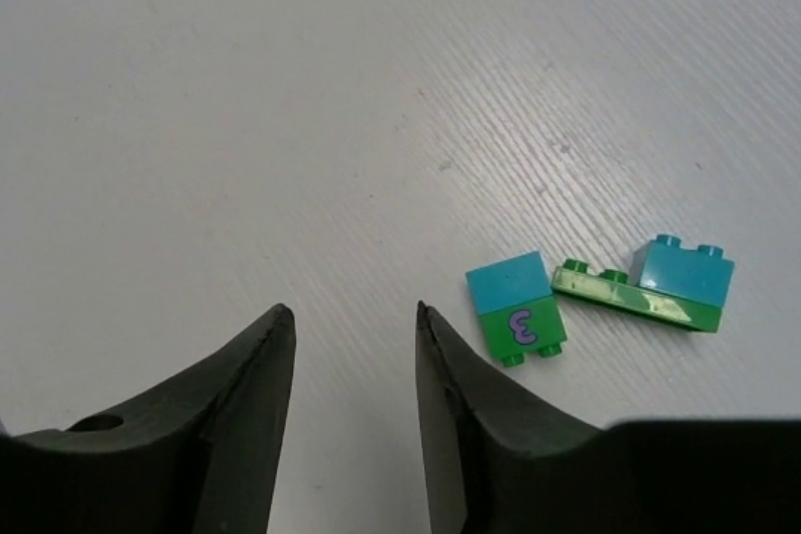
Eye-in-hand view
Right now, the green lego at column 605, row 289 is 129 millimetres from the gripper tips.
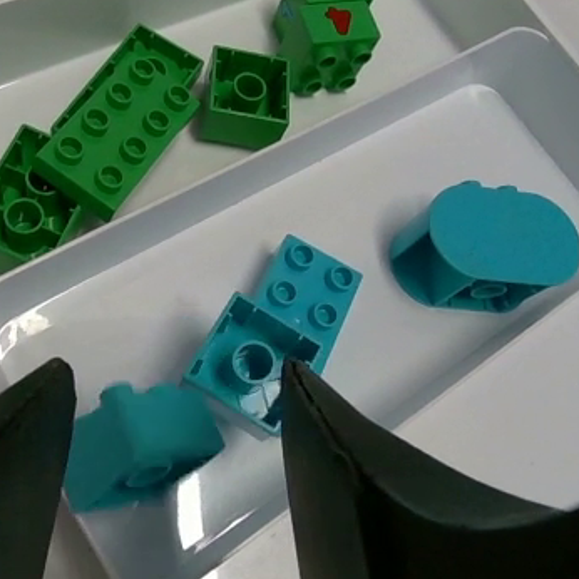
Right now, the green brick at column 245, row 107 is 145 millimetres from the gripper tips.
